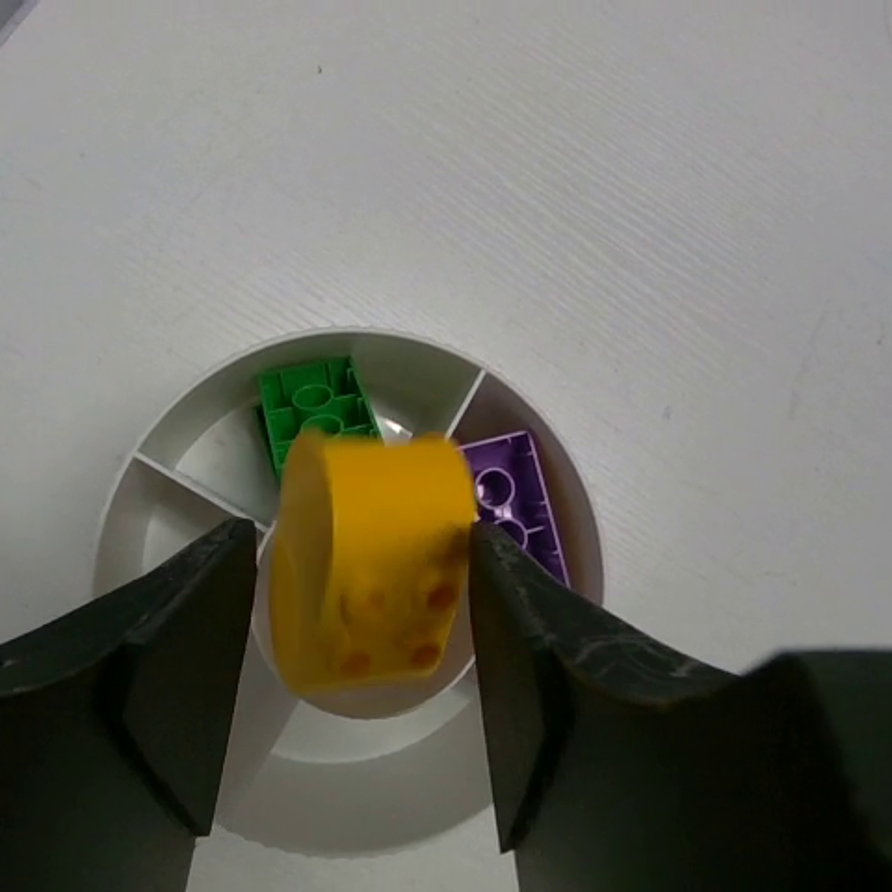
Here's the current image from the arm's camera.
Suppose someone insists the purple brick at (515, 491) is not farther from the camera than the yellow brick at (367, 567). Are they right or wrong?
=> Wrong.
If the frame stays fixed, which way must the picture move to put the white divided bowl at (142, 487) in the centre, left or right?
=> Right.
Using clock directions with 12 straight ahead, is the white divided bowl at (142, 487) nearer 9 o'clock or 3 o'clock for someone behind the camera facing the same way?
=> 9 o'clock.
Viewed in portrait after a clockwise quarter-turn, does the green brick at (311, 407) lie toward the bottom or top?
=> Top.
If someone said the yellow brick at (367, 567) is farther from the camera than the green brick at (311, 407), would they be wrong or right?
=> Wrong.
If you push the purple brick at (515, 491) sideways from its right side, as seen from the camera, does it move away from the gripper or toward the gripper?
=> Toward the gripper.
